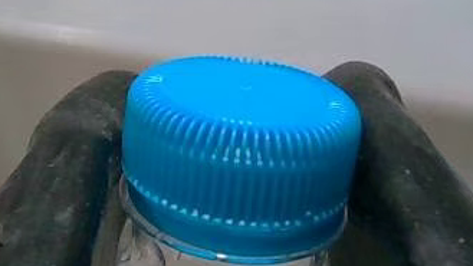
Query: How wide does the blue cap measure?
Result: 2.8 centimetres
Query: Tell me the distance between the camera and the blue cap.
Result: 6.4 centimetres
